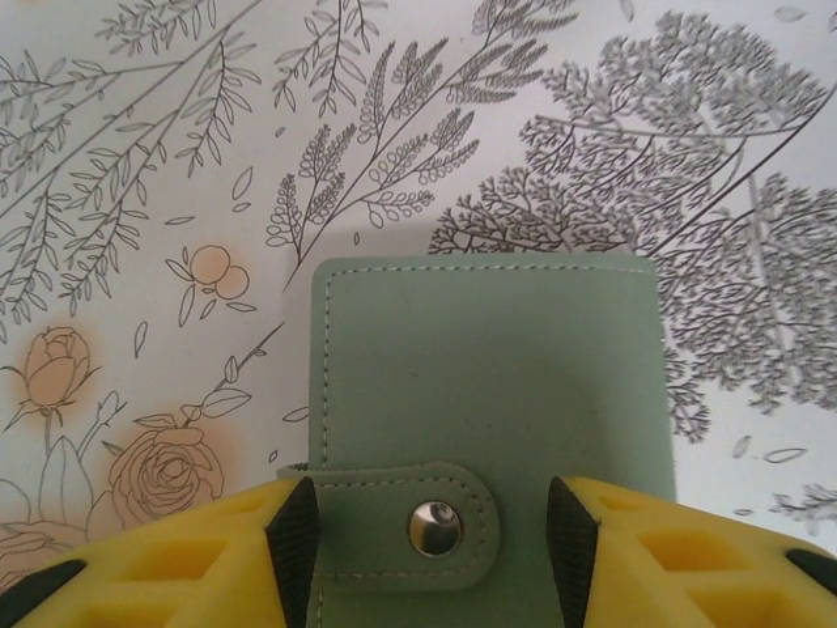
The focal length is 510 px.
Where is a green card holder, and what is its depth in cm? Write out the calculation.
Pixel: (475, 378)
Endpoints: (310, 444), (668, 439)
Apparent size = √((668 − 310)² + (444 − 439)²) = 358 px
True size ≈ 7.4 cm
Depth = focal length × true size / apparent size = 510 × 7.4 / 358 = 10.5 cm
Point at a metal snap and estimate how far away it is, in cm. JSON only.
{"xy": [434, 522], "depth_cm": 9.2}
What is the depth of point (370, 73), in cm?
13.2
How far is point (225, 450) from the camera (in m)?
0.119
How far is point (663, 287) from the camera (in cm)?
12.2
